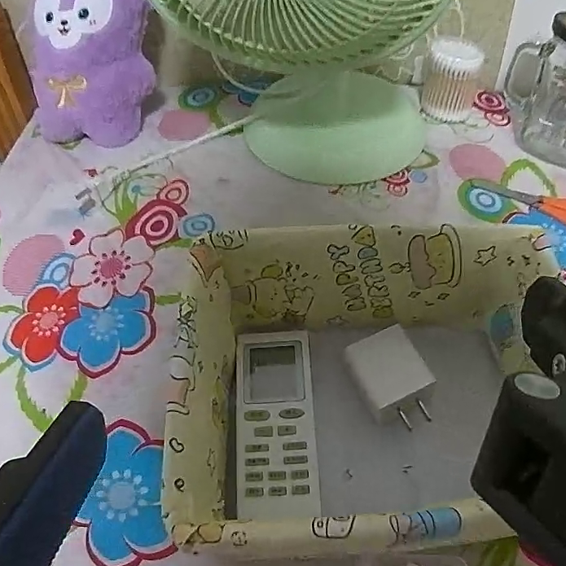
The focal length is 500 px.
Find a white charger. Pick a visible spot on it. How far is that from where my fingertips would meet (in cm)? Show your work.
Where the fingertips would meet: pixel (300, 396), depth: about 13.1 cm
White charger: pixel (392, 378), depth: about 27.7 cm
Ahead = object depth - fingertip depth = 27.7 - 13.1 = 14.6 cm
Right of the fingertips: about 5.2 cm
Down from the fingertips: about 2.9 cm
Straight-line distance = sqrt(ahead^2 + right^2 + down^2) = sqrt(14.6^2 + 5.2^2 + 2.9^2) = 15.8 cm
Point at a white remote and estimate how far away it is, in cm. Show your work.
Location: (275, 388)
Opposite edges: (236, 427), (314, 423)
Size in the image = sqrt((314 - 236)^2 + (427 - 423)^2) = 78 px
Physical size: about 4.3 cm
Depth = focal length * physical size / size in the image = 500 * 4.3 / 78 = 27.6 cm
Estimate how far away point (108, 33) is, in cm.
39.7
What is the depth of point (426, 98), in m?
0.487
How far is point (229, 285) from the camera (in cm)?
28.1
